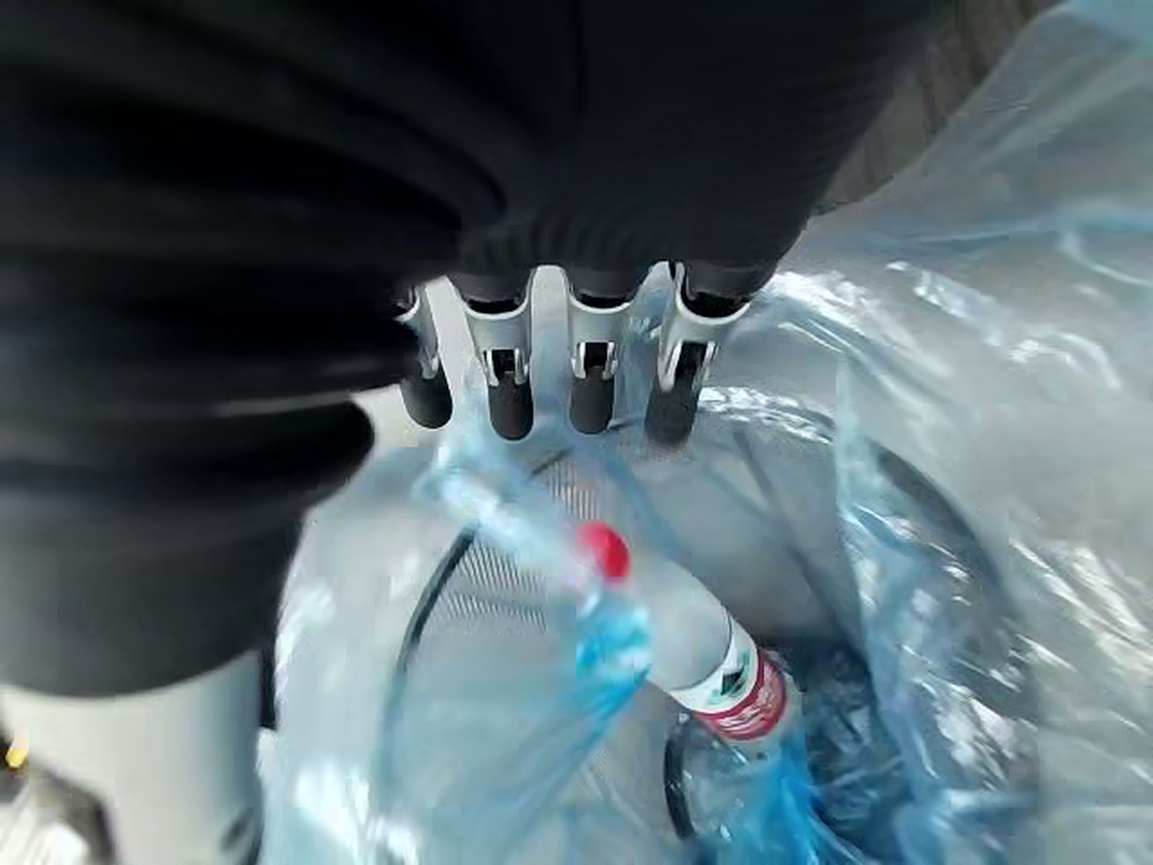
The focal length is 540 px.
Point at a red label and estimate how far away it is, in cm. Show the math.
Position in the image: (753, 716)
Edges: (720, 734), (781, 675)
Span in the image = √((781 − 720)² + (734 − 675)²) = 85 px
Actual span ≈ 4.0 cm
Distance = focal length × actual span ÷ span in the image = 540 × 4.0 ÷ 85 = 25.4 cm
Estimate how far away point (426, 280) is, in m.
0.068
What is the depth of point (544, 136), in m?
0.061
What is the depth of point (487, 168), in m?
0.061
